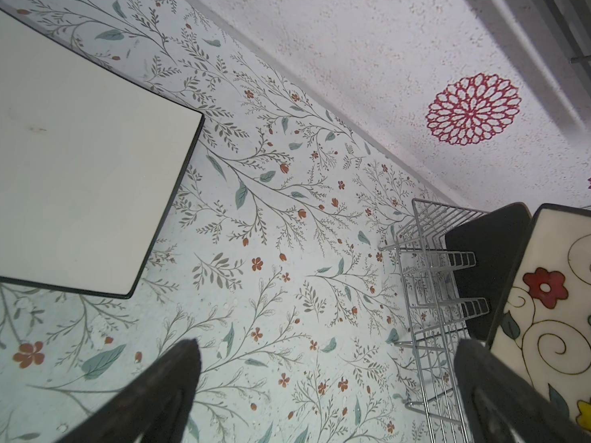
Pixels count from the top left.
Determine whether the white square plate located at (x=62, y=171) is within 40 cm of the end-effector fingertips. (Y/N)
Y
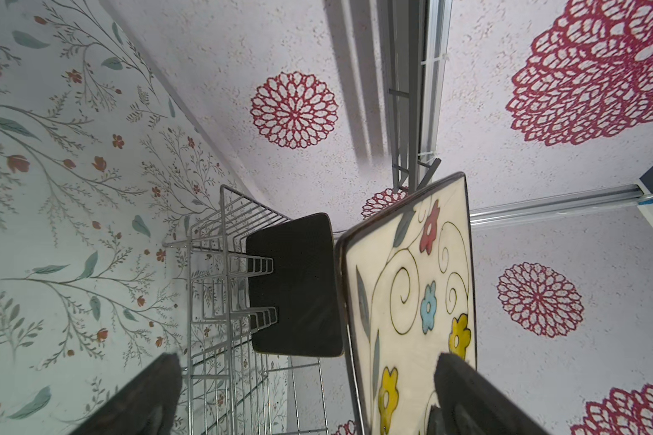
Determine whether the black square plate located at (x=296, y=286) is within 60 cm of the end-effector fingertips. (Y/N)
Y
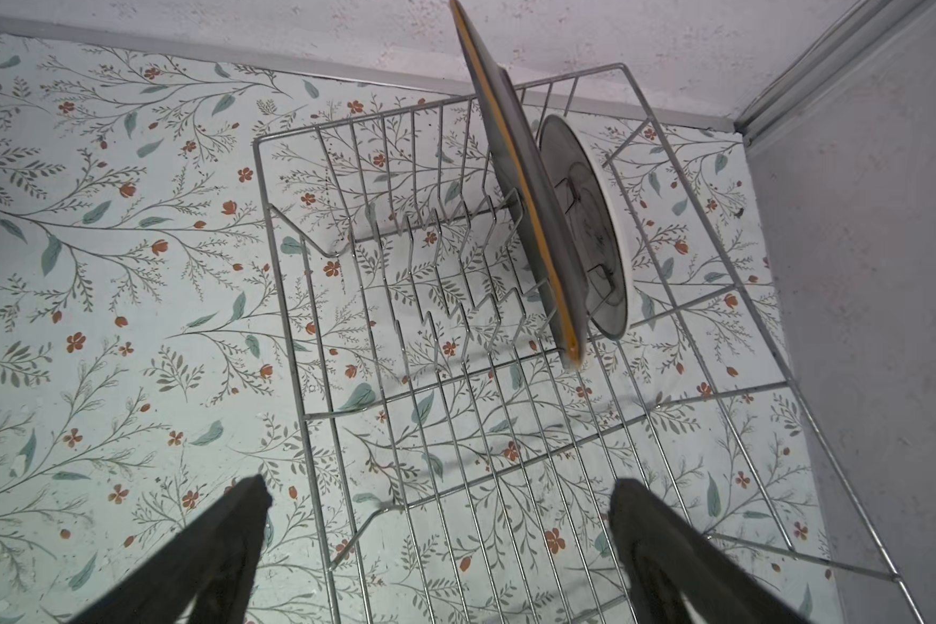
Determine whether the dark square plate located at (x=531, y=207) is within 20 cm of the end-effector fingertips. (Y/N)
Y
